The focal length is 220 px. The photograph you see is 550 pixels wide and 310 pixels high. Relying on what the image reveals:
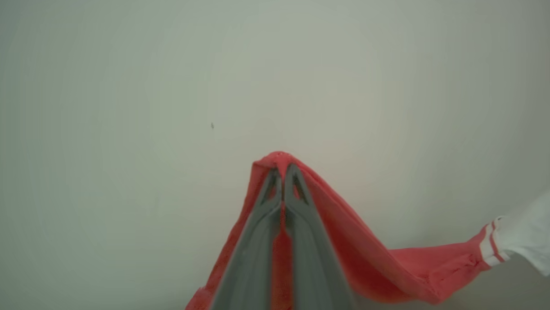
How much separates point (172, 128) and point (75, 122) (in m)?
0.118

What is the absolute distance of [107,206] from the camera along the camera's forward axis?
0.313 meters

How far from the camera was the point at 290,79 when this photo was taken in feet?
1.438

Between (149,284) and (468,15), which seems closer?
(149,284)

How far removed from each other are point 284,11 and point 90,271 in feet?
1.769

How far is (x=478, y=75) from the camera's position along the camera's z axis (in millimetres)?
555

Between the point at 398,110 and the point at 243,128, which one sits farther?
the point at 398,110

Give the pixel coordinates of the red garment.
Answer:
(397, 269)

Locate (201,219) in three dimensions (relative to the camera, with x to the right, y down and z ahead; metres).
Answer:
(-0.123, 0.108, 0.362)

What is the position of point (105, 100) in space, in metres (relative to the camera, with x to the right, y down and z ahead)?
(-0.224, -0.072, 0.289)

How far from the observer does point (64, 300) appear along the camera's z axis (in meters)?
0.315

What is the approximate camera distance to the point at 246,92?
1.135 ft

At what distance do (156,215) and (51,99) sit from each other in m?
0.203

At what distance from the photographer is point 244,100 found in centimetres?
34.7

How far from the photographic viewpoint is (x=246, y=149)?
0.364 m

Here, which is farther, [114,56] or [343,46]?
[343,46]

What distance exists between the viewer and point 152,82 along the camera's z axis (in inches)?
11.91

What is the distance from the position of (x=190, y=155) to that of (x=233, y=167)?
6.9cm
